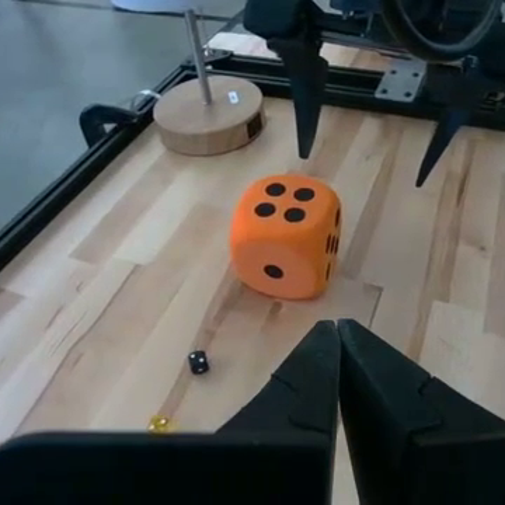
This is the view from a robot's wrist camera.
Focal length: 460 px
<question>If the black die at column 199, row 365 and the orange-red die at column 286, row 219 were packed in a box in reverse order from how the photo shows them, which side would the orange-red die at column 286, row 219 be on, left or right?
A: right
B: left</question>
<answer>B</answer>
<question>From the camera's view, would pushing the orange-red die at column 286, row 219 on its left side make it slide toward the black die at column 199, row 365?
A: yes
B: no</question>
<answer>B</answer>
